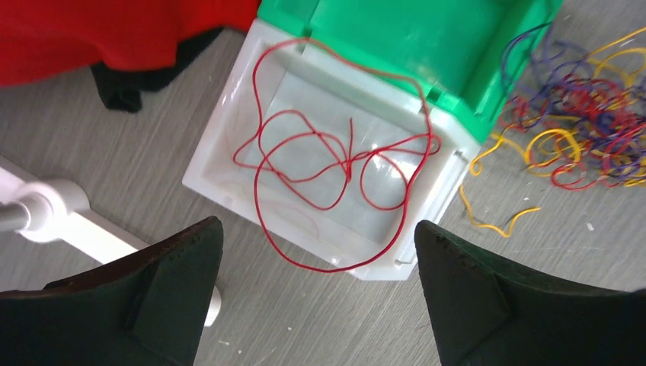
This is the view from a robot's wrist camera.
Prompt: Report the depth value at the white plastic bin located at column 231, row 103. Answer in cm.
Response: 21.6cm.

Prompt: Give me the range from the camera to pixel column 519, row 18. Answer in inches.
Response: 9.0in.

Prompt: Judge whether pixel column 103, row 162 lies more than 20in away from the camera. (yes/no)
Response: No.

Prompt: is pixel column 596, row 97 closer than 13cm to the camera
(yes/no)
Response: No.

